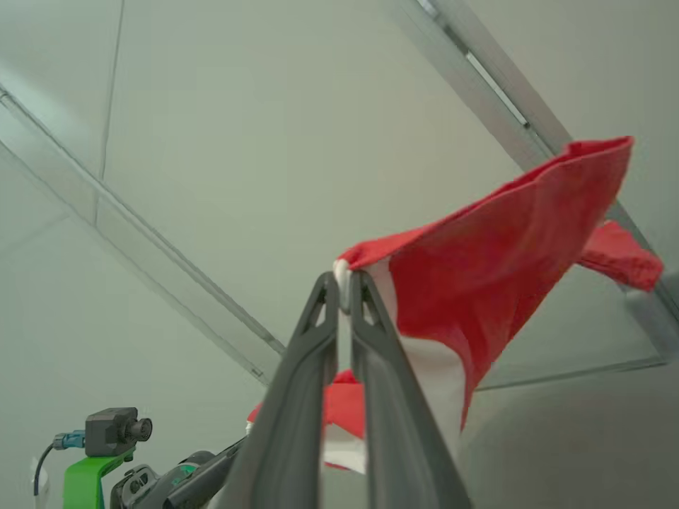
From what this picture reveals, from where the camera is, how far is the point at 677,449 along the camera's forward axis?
284 millimetres

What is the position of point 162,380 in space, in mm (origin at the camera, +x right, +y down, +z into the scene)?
(-537, 382, 1043)

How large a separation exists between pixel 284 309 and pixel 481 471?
642mm

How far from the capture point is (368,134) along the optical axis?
0.57 metres

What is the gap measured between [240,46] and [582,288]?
0.69 metres

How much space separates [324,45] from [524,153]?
334 mm

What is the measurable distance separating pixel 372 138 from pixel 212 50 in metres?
0.33

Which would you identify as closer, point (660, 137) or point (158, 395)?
point (660, 137)

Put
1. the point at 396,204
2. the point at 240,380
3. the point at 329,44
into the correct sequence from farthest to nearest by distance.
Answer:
the point at 240,380 > the point at 396,204 > the point at 329,44

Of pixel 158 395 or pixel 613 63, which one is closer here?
pixel 613 63

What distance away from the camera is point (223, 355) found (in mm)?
1150

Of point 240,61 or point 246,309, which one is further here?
point 246,309

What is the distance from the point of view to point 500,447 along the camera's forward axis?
1.367 ft

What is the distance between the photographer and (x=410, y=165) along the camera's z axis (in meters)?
0.57

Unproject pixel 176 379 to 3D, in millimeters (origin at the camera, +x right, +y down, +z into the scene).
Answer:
(-500, 383, 1059)

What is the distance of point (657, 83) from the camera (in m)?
0.39

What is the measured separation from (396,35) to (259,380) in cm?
107.1

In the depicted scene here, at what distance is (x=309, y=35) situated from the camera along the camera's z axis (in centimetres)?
52.5

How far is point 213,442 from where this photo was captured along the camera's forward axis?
1.05m

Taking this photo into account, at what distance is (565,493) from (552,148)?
40.7cm

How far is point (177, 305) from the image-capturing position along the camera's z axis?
3.733 ft

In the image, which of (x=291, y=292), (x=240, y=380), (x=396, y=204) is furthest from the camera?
(x=240, y=380)

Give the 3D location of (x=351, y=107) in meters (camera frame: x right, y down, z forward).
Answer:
(0.018, -0.238, 0.563)
